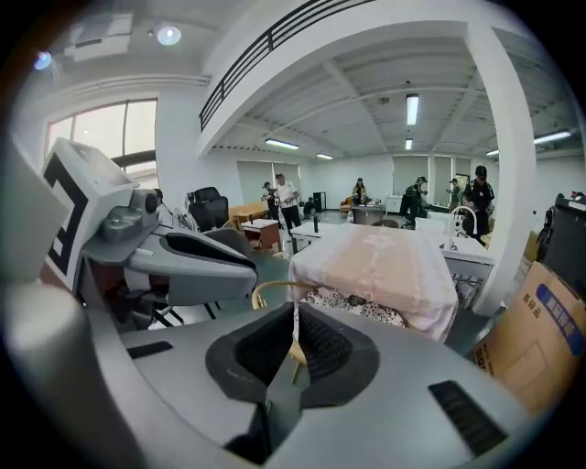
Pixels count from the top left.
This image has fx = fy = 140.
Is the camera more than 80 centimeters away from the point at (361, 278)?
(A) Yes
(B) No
B
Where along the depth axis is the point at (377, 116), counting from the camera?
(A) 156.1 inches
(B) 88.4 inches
B
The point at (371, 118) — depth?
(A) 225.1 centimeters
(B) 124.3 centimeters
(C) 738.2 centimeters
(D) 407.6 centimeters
A
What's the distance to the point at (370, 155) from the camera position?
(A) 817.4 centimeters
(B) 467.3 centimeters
B
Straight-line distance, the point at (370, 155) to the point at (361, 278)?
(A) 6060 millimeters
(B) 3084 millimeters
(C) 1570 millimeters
A
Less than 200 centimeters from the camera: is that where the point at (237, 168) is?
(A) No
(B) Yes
A
